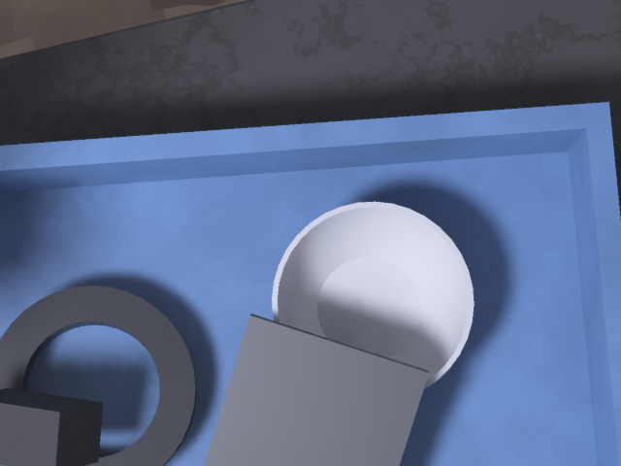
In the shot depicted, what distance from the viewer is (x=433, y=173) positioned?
124.0 cm

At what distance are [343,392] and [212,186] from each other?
15.0cm

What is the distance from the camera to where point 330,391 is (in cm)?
117.1

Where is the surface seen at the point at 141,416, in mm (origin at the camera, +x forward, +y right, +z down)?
(1217, -95, 103)

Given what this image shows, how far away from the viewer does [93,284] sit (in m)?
1.23

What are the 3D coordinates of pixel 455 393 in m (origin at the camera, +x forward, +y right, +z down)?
(1.223, 0.082, 0.091)

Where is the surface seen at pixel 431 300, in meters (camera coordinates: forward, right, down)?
(1.221, 0.068, 0.038)

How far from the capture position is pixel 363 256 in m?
1.23

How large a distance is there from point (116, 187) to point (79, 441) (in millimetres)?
163

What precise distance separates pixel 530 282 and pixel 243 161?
0.18 m

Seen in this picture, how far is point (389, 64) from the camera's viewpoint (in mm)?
1251

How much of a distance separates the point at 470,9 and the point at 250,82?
0.14 m

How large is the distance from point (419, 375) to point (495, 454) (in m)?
0.09

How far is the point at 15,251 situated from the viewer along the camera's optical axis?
122.8cm

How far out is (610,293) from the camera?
45.68 inches

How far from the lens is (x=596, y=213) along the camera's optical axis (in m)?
1.17

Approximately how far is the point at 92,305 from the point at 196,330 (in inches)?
2.48

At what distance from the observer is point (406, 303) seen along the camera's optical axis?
1225 mm
